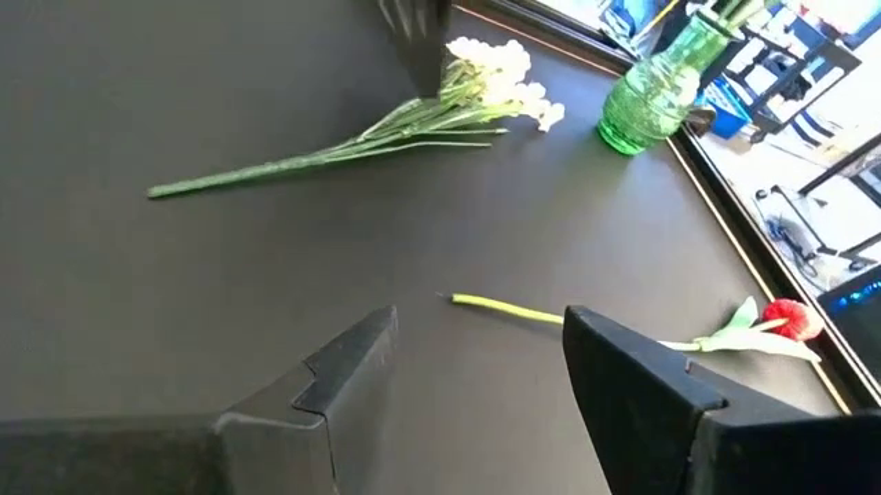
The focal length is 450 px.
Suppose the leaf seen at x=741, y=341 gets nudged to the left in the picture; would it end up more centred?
Yes.
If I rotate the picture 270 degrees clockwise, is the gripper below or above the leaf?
Below.
